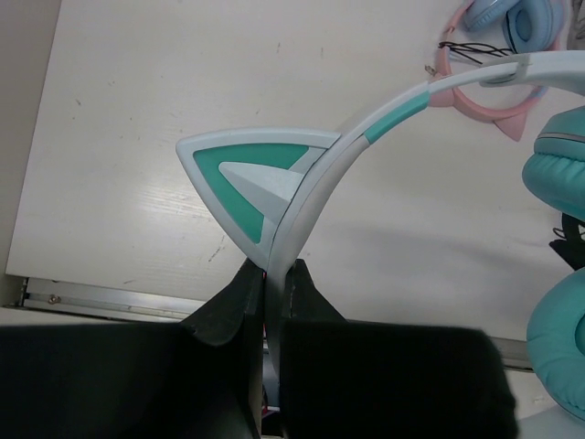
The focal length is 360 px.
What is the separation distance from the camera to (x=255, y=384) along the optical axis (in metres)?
0.081

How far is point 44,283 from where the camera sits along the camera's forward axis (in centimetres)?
47.6

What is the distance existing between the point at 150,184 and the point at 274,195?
41.9 cm

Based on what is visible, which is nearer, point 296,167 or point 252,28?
point 296,167

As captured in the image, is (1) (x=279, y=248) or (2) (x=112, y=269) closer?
(1) (x=279, y=248)

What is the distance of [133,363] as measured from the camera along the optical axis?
3.1 cm

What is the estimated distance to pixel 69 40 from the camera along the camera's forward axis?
48.5 cm

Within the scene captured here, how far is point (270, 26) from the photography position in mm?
520

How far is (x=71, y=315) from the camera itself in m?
0.468

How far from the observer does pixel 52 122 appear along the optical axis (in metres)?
0.476

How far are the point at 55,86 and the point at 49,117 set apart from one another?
0.142 ft

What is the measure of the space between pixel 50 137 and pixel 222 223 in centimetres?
47.8

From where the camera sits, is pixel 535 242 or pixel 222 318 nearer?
pixel 222 318

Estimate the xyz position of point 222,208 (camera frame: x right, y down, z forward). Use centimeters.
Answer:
(-2.3, -0.5, 11.9)

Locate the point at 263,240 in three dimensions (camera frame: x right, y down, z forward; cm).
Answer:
(-1.0, 0.6, 12.2)

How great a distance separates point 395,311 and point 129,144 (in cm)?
43.9

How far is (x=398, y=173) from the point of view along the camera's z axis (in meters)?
0.529

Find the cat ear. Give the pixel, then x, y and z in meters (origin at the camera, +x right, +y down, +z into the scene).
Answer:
[247,174], at (-0.014, -0.015, 0.114)
